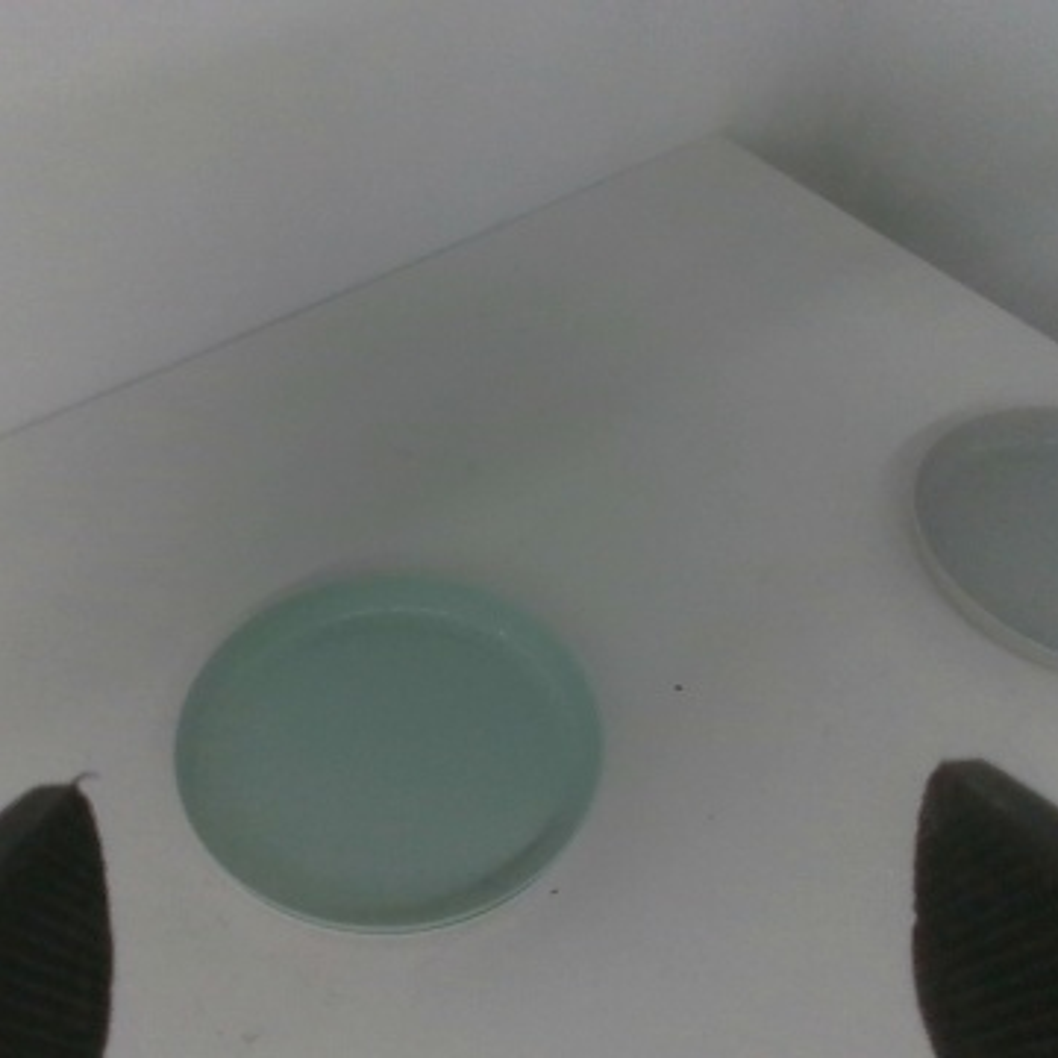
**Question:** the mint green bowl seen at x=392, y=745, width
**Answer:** about 18.5 cm

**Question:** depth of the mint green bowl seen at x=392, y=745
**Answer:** about 59.1 cm

